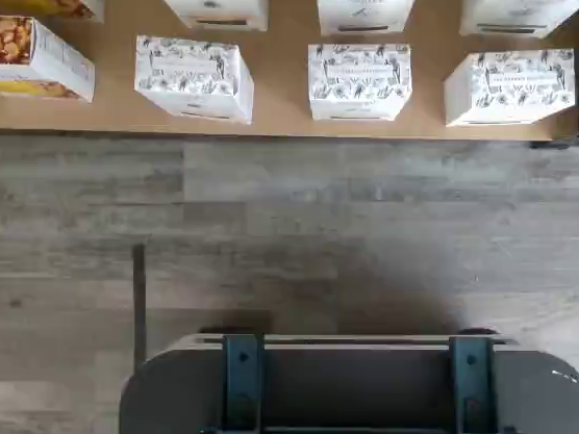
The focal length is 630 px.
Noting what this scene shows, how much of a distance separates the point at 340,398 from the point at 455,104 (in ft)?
1.384

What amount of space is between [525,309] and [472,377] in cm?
39.8

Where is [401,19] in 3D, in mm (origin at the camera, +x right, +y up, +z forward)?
(153, 270, 858)

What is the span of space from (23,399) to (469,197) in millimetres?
797

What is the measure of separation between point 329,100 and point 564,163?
46.2cm

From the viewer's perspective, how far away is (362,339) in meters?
0.734

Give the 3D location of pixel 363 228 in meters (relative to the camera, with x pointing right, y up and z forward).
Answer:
(0.121, -0.019, 1.015)

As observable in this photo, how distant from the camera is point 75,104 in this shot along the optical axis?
3.106ft

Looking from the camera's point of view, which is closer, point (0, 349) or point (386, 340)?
point (386, 340)

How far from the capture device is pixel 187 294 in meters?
1.030

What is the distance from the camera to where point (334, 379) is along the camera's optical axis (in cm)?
68.3

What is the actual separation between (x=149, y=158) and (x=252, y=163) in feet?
0.547

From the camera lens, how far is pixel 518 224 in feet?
3.286

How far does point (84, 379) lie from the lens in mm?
1042

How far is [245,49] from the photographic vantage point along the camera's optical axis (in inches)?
36.73

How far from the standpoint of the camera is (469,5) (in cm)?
87.4

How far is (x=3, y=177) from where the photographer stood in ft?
3.415

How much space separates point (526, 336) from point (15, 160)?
87.3cm

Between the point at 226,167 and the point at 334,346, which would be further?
the point at 226,167

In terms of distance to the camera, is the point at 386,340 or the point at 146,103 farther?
the point at 146,103

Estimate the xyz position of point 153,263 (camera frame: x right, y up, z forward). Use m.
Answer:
(-0.221, -0.076, 1.031)
